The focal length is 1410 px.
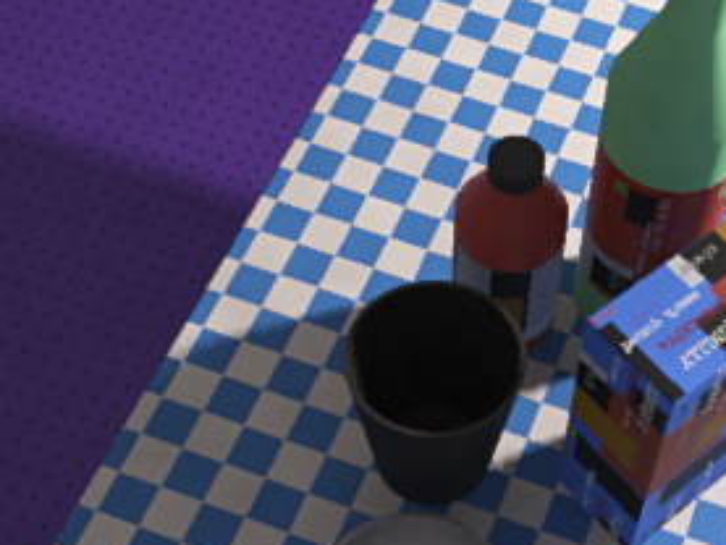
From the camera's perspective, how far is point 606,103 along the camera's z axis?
2.290ft

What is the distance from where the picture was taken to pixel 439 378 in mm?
785

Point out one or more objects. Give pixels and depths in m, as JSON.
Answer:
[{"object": "cup", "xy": [433, 386], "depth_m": 0.790}, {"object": "bottle", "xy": [674, 111], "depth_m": 0.663}]

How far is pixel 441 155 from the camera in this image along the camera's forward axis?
0.911 metres

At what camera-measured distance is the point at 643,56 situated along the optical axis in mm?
666
